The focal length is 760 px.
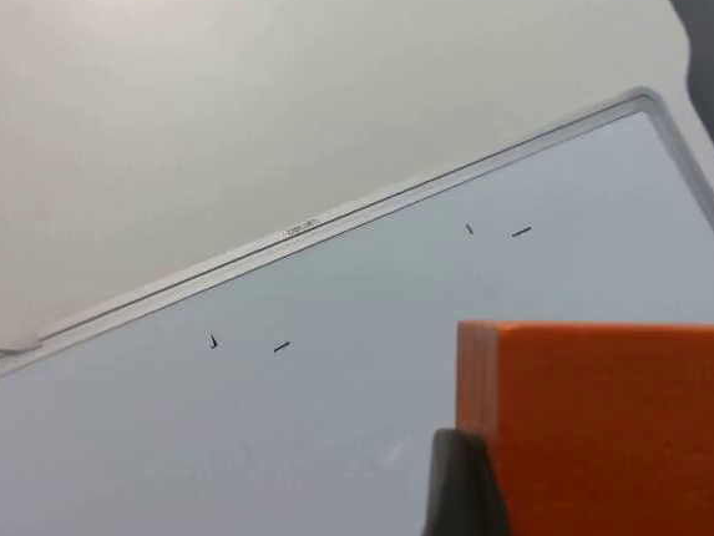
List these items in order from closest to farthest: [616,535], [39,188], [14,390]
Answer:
1. [616,535]
2. [14,390]
3. [39,188]

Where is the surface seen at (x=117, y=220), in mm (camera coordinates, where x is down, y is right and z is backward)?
(-30, -152, -484)

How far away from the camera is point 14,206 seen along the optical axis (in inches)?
18.67

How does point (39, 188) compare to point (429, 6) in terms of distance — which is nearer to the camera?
point (39, 188)

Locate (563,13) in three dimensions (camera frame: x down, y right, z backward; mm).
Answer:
(-197, 159, -595)

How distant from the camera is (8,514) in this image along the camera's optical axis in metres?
0.42

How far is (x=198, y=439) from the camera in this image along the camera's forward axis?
0.45 meters

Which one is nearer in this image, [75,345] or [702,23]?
[75,345]

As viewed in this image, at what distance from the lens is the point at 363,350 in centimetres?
48.6

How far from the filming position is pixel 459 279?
1.679ft

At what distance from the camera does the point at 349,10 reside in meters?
0.56

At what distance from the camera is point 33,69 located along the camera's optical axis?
50.1 cm

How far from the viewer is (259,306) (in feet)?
1.58

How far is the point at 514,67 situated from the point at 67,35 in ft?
1.03

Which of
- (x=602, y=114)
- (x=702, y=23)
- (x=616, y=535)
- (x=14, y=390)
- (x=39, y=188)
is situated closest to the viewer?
(x=616, y=535)

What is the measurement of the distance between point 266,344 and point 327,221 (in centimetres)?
9.4

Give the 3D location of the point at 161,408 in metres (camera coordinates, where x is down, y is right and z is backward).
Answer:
(0.084, -0.117, -0.454)

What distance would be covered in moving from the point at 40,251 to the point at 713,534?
44.6 centimetres

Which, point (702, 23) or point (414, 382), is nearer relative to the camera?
point (414, 382)

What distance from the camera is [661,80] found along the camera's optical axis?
59.5 cm

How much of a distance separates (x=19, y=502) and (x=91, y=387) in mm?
73

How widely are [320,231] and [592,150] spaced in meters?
0.21

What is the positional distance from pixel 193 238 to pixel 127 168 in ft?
0.21
